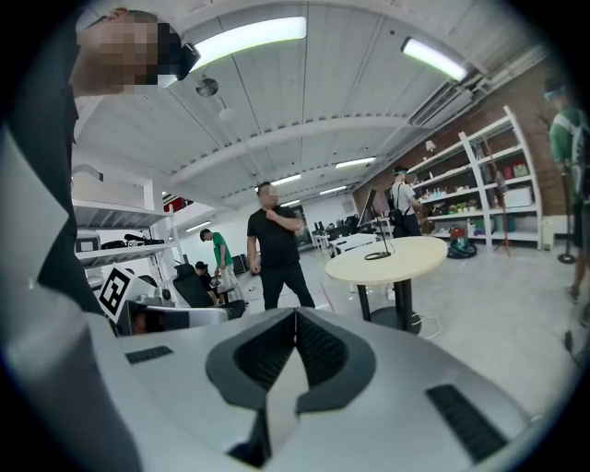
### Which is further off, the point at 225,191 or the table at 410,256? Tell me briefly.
The point at 225,191.

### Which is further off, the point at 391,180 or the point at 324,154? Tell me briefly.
The point at 391,180.

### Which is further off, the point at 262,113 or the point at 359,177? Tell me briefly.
The point at 359,177.

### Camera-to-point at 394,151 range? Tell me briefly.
3.60m or so.

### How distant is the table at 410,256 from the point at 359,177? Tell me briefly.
Approximately 5.12m.

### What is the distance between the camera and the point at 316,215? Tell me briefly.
5.25m or so.

